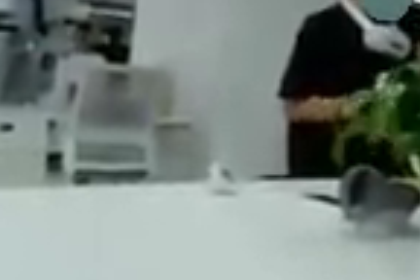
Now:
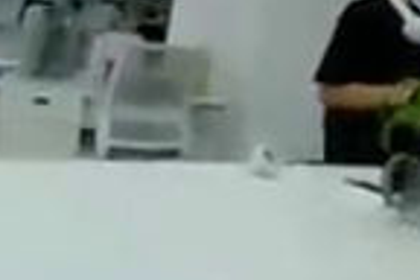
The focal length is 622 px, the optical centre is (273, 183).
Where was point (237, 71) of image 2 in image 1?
[200, 89]
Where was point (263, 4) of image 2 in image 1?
[224, 20]
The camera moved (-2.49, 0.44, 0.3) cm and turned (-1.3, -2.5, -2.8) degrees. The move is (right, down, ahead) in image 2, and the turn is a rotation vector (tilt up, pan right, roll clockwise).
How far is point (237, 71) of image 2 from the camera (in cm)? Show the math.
In image 1: (200, 89)
Lens distortion: small
Without the rotation = (200, 89) rotated by (1.3, 2.5, 2.8) degrees = (232, 72)
Parallax in x = 232 - 237 = -5 px, too small to triangulate
Depth by eye ≈ 341.5 cm
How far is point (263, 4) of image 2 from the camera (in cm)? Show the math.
In image 1: (224, 20)
Lens distortion: too large to triangulate
Depth by eye ≈ 325.9 cm
